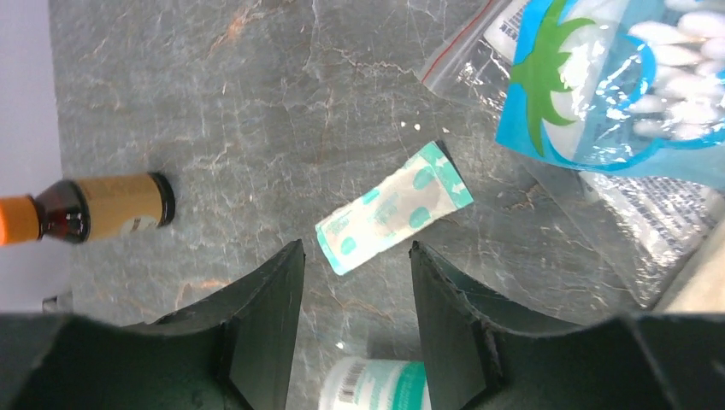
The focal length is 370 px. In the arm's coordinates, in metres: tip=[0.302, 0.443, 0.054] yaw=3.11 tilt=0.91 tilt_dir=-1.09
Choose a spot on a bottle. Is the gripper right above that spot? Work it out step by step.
Bottle: at (94, 208)
Going straight down, the gripper lands at: (399, 231)
Gap right in the picture: about -0.193 m
Gap up in the picture: about 0.003 m
Picture right, in the arm's axes = (cos(yaw), sin(yaw)) = (cos(3.11), sin(3.11)) = (-1.000, 0.032)
Picture up, in the arm's axes = (-sin(yaw), cos(yaw)) = (-0.032, -1.000)
Move = gap right * picture right + gap up * picture up = -0.193 * (-1.000, 0.032) + 0.003 * (-0.032, -1.000) = (0.193, -0.009) m
Target = tip + move = (0.302, 0.443) + (0.193, -0.009) = (0.495, 0.434) m
Length of the move = sqrt(0.193^2 + (-0.009)^2) = 0.193 m
Lined up (within 0.02 m)? 0.193 >= 0.02, so no
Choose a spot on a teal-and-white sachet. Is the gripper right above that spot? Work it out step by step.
Teal-and-white sachet: at (421, 192)
Going straight down, the gripper lands at: (399, 231)
Gap right in the picture: about 0.011 m
Gap up in the picture: about 0.019 m
Picture right, in the arm's axes = (cos(yaw), sin(yaw)) = (cos(3.11), sin(3.11)) = (-1.000, 0.032)
Picture up, in the arm's axes = (-sin(yaw), cos(yaw)) = (-0.032, -1.000)
Move = gap right * picture right + gap up * picture up = 0.011 * (-1.000, 0.032) + 0.019 * (-0.032, -1.000) = (-0.012, -0.019) m
Target = tip + move = (0.302, 0.443) + (-0.012, -0.019) = (0.290, 0.424) m
Length of the move = sqrt((-0.012)^2 + (-0.019)^2) = 0.022 m
Lined up (within 0.02 m)? 0.022 >= 0.02, so no
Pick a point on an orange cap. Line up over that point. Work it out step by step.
Orange cap: at (19, 215)
Going straight down, the gripper lands at: (399, 231)
Gap right in the picture: about -0.200 m
Gap up in the picture: about 0.002 m
Picture right, in the arm's axes = (cos(yaw), sin(yaw)) = (cos(3.11), sin(3.11)) = (-1.000, 0.032)
Picture up, in the arm's axes = (-sin(yaw), cos(yaw)) = (-0.032, -1.000)
Move = gap right * picture right + gap up * picture up = -0.200 * (-1.000, 0.032) + 0.002 * (-0.032, -1.000) = (0.200, -0.008) m
Target = tip + move = (0.302, 0.443) + (0.200, -0.008) = (0.502, 0.435) m
Length of the move = sqrt(0.200^2 + (-0.008)^2) = 0.200 m
Lined up before moving (within 0.02 m)? 0.200 >= 0.02, so no
